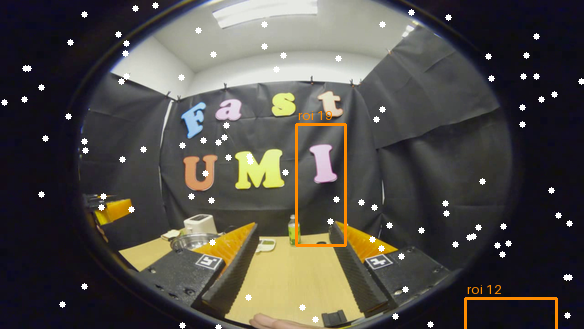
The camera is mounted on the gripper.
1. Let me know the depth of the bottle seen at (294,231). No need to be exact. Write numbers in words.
sixty-eight centimetres
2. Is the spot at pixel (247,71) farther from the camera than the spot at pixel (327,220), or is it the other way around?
the spot at pixel (247,71)
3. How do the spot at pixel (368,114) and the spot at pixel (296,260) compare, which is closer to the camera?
the spot at pixel (296,260)
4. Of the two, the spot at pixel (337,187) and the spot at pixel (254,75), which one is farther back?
the spot at pixel (254,75)
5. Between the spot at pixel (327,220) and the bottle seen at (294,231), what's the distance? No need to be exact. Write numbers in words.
thirty-nine centimetres
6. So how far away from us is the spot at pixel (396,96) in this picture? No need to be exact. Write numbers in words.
sixty-eight centimetres
